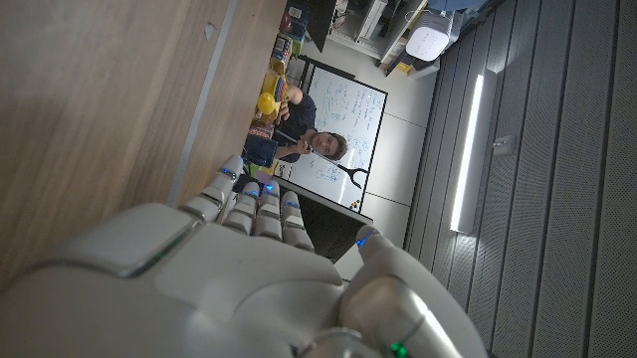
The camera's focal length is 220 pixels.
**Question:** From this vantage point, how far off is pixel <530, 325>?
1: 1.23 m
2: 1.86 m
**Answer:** 1: 1.23 m

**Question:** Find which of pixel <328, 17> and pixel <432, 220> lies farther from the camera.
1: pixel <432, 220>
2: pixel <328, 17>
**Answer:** 1: pixel <432, 220>

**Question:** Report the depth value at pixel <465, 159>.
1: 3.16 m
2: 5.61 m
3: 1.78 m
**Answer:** 3: 1.78 m

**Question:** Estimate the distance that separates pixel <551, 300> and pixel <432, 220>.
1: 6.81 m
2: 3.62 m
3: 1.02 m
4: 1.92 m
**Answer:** 3: 1.02 m

